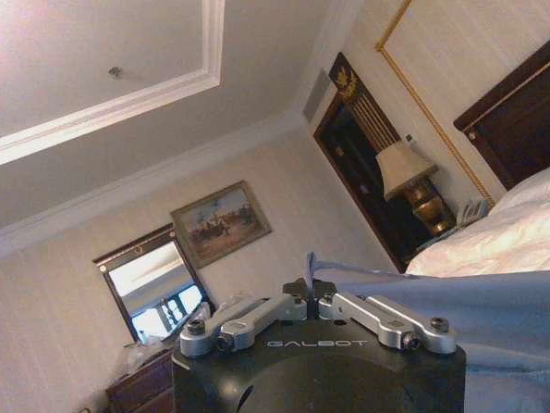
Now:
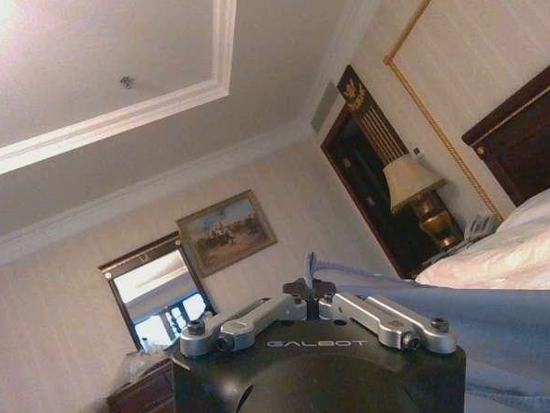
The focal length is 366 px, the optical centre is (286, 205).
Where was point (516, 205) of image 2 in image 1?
[507, 188]
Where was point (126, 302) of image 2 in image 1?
[122, 295]
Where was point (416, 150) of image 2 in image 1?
[408, 137]
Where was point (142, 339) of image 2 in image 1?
[140, 331]
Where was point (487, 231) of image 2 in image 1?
[479, 215]
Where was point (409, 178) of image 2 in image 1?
[401, 164]
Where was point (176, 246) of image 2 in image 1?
[170, 238]
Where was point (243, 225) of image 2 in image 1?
[237, 215]
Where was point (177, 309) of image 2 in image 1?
[173, 302]
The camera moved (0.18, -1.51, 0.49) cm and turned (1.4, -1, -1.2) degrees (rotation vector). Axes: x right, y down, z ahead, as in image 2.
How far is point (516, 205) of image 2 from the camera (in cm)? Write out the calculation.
In image 1: (507, 188)
Lens distortion: small
Corrected for the turn = (507, 188) rotated by (-1.4, 1, 1.2) degrees = (516, 202)
Shift in y = 202 − 205 = -3 px, too small to triangulate
Depth by eye ≈ 216.2 cm
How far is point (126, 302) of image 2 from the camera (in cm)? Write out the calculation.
In image 1: (122, 295)
Lens distortion: small
Corrected for the turn = (122, 295) rotated by (-1.4, 1, 1.2) degrees = (127, 300)
Shift in y = 300 − 302 = -2 px, too small to triangulate
Depth by eye ≈ 320.5 cm
